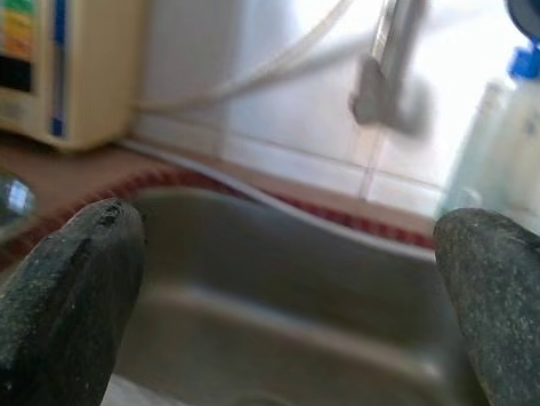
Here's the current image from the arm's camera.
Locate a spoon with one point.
I don't see a spoon.

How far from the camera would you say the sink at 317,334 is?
0.525 m

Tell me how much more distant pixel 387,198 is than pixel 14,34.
0.150 m

